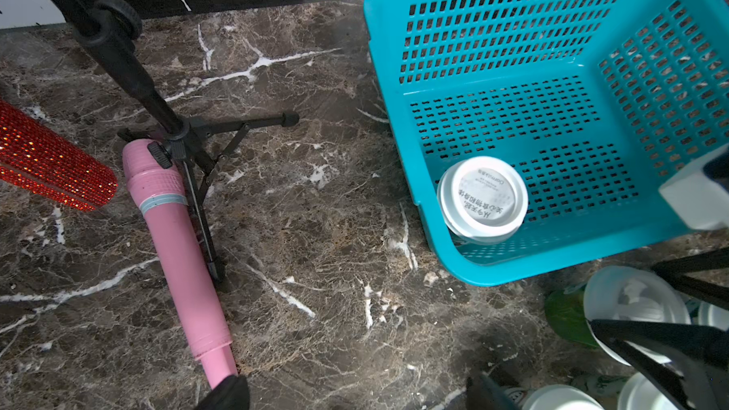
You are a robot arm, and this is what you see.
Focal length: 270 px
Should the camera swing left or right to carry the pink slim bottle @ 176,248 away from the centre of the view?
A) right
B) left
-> A
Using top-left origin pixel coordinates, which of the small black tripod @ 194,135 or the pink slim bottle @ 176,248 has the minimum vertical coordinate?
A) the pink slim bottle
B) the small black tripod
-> B
